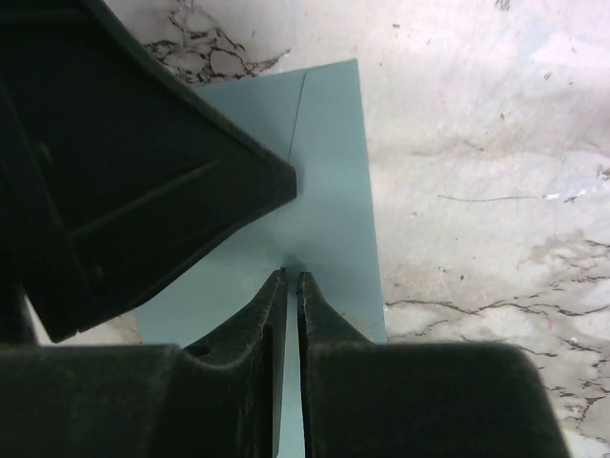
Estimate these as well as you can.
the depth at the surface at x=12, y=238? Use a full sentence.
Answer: The z-distance from the camera to the surface at x=12, y=238 is 0.067 meters.
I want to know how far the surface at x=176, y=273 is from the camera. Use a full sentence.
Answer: The camera sees the surface at x=176, y=273 at a depth of 0.103 meters.
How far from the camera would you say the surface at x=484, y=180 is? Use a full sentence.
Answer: The camera sees the surface at x=484, y=180 at a depth of 0.137 meters.
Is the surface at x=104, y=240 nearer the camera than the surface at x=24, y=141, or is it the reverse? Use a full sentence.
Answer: When the surface at x=104, y=240 and the surface at x=24, y=141 are compared by distance to the camera, the closer is the surface at x=24, y=141.
